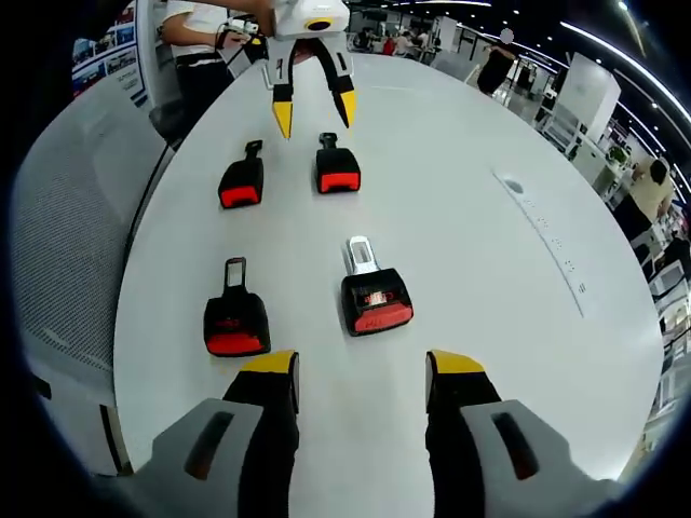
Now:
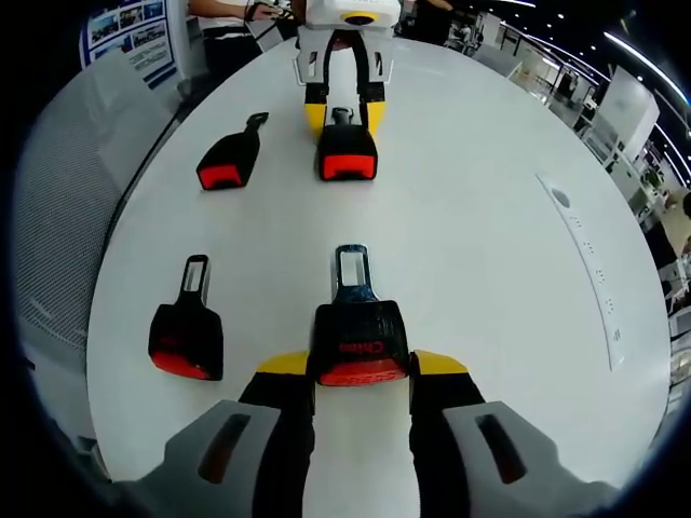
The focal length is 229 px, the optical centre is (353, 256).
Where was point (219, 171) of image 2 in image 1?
[239, 191]
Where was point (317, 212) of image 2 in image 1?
[322, 218]
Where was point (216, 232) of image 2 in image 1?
[243, 240]
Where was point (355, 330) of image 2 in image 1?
[367, 289]
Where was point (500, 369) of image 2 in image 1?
[474, 315]
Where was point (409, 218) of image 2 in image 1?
[389, 217]
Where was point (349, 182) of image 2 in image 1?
[339, 194]
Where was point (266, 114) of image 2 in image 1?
[260, 142]
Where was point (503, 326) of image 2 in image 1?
[470, 285]
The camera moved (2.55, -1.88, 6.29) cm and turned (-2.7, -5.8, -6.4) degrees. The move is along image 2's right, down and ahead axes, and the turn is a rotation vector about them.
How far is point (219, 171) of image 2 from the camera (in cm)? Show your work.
Same point in image 1: (239, 191)
Lens distortion: too large to triangulate
Depth ≈ 17.0 cm
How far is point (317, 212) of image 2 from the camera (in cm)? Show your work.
Same point in image 1: (322, 218)
Lens distortion: small
Without the rotation = (322, 218) rotated by (2.7, 5.8, 6.4) degrees = (350, 205)
Parallax in x = 350 - 317 = 33 px
Pixels from centre = 350 - 353 = -3 px
Depth = (focal length × move right - pixels from centre × move ahead) / parallax = (229 × 2.55 - (-3) × 6.29) / 33 = (583.95 - (-18.87)) / 33 = 602.82 / 33 = 18.3 cm
